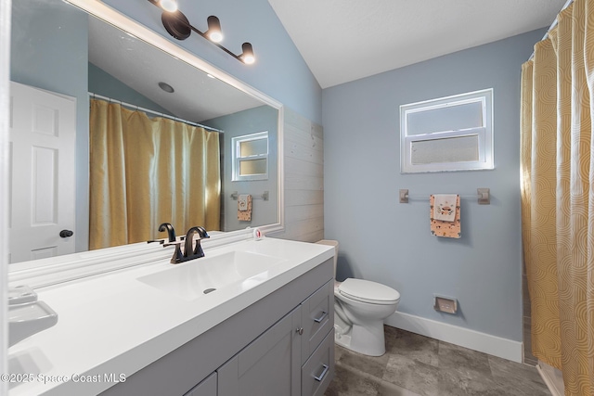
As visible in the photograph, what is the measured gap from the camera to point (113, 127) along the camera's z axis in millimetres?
911

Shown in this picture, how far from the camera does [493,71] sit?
167cm

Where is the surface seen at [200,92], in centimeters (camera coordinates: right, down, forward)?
(-52, -57, 125)

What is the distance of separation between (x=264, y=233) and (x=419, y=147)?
4.81 ft

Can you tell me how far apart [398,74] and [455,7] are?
0.56 metres

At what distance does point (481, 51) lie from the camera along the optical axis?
1.70 meters

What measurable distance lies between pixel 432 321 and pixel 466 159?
51.6 inches

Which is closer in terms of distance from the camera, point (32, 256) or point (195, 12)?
point (32, 256)

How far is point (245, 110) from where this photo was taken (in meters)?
1.50

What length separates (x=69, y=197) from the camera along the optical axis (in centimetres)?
80

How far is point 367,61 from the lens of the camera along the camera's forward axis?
6.45ft

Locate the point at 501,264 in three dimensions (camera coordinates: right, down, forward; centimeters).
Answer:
(145, 47, 166)

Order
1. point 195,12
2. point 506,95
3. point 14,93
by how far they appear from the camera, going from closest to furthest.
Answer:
point 14,93, point 195,12, point 506,95

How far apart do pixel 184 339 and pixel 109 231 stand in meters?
0.63

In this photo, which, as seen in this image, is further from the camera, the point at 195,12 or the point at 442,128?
the point at 442,128

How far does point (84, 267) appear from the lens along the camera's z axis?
820 millimetres

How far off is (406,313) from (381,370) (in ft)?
1.98

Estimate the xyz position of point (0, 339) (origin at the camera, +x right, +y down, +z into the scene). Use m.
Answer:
(-0.30, 0.14, 0.24)

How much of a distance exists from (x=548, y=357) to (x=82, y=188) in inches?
94.1

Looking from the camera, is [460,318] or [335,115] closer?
[460,318]

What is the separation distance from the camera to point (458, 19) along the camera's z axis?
1544 millimetres

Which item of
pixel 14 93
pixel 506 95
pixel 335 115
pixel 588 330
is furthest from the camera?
pixel 335 115

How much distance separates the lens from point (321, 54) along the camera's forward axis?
1.98 metres
